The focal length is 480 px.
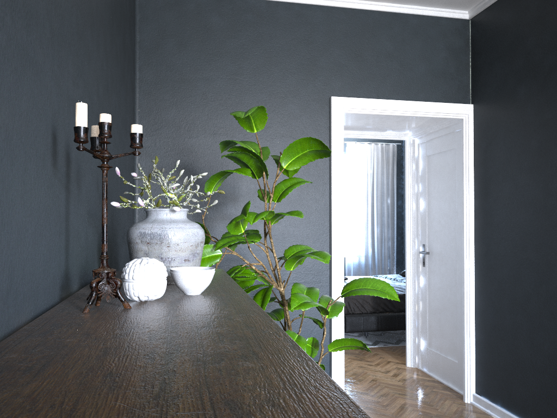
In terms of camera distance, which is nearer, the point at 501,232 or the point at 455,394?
the point at 501,232

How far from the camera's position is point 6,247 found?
0.83 metres

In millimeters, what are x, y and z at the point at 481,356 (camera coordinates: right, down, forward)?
(1509, 1038, 3591)

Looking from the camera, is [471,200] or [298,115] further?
[471,200]

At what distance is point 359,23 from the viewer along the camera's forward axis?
3561 mm

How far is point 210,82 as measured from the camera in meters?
3.33

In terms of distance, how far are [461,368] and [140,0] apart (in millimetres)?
3648

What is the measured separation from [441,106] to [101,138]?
3089 mm

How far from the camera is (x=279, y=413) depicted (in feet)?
1.53

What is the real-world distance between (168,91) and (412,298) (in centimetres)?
291

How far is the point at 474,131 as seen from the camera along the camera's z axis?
368 cm

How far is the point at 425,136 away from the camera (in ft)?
14.5

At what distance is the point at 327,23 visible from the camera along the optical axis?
3.51 meters

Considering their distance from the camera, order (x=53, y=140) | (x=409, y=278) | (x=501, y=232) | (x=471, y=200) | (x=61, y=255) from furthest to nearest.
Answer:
(x=409, y=278), (x=471, y=200), (x=501, y=232), (x=61, y=255), (x=53, y=140)

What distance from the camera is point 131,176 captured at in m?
3.01

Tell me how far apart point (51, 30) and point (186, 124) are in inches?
85.9

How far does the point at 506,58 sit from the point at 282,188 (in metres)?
2.08

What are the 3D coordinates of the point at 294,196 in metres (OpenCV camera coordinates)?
(0.11, -0.15, 3.44)

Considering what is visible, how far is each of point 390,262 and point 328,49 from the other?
18.2 ft

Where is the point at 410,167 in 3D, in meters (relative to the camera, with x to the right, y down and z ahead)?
(1.27, -0.47, 4.61)

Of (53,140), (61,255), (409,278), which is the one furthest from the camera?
(409,278)

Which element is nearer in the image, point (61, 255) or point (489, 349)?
point (61, 255)

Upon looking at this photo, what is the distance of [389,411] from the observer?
3504mm
